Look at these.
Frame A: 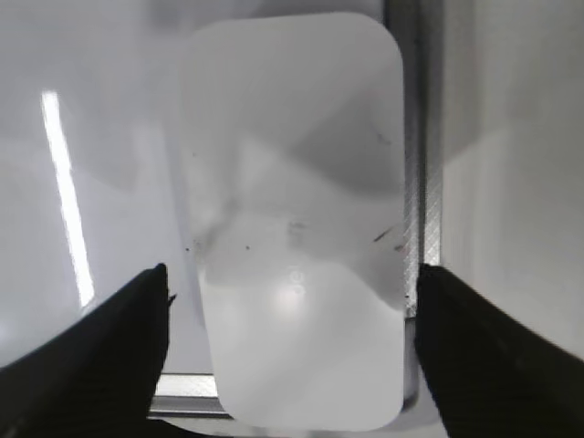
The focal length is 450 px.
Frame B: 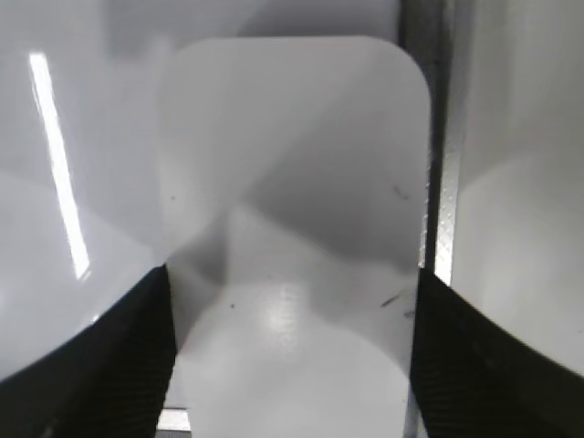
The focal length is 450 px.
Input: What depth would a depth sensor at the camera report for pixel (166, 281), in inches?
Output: Around 4.2 in.
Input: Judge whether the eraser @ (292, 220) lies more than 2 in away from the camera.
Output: Yes.
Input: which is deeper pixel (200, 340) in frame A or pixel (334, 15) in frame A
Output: Pixel (200, 340) in frame A.
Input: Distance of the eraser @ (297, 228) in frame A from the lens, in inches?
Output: Around 5.4 in.
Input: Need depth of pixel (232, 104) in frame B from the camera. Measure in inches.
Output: Around 4.0 in.
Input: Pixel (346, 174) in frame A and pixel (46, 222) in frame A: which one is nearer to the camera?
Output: Pixel (346, 174) in frame A.
